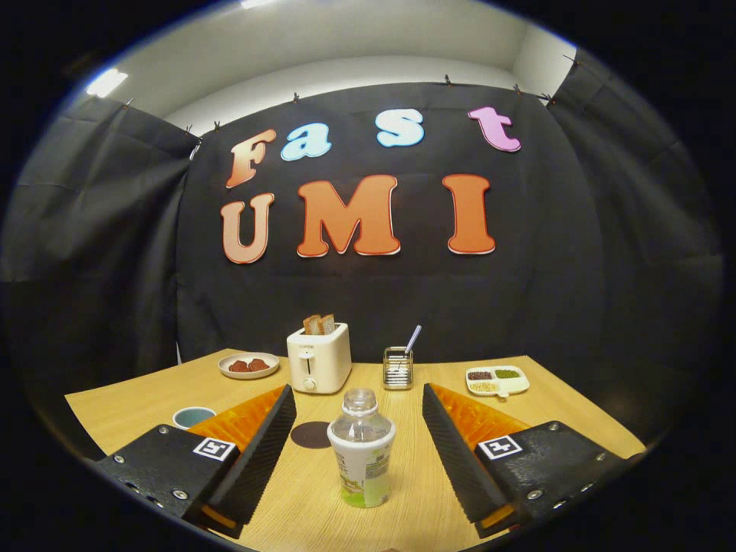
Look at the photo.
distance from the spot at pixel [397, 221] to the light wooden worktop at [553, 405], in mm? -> about 697 mm
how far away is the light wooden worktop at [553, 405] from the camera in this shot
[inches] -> about 12.8 in
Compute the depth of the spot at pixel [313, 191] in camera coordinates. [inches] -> about 31.7 in
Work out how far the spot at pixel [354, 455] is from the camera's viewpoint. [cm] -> about 16.7 cm
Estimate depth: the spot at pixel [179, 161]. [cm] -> about 98.4 cm
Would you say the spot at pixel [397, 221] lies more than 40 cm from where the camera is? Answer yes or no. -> yes
